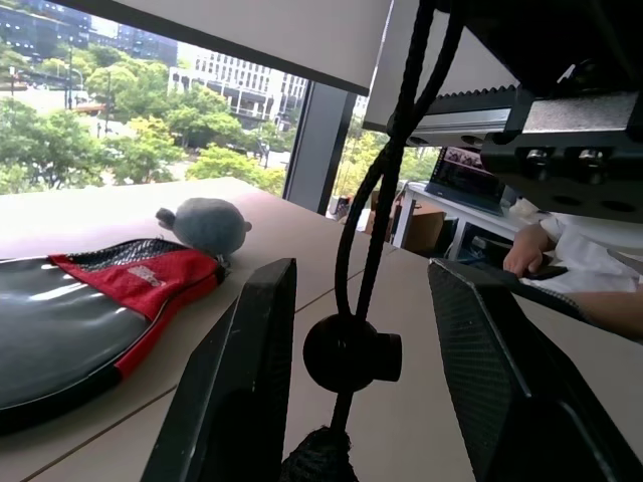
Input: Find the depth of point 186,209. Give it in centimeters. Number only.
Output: 43.5
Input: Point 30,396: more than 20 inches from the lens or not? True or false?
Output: false
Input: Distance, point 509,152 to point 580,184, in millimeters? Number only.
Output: 17
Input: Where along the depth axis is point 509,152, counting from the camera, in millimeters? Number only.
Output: 96
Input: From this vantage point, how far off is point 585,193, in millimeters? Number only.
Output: 93
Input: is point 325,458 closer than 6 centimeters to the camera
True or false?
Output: false
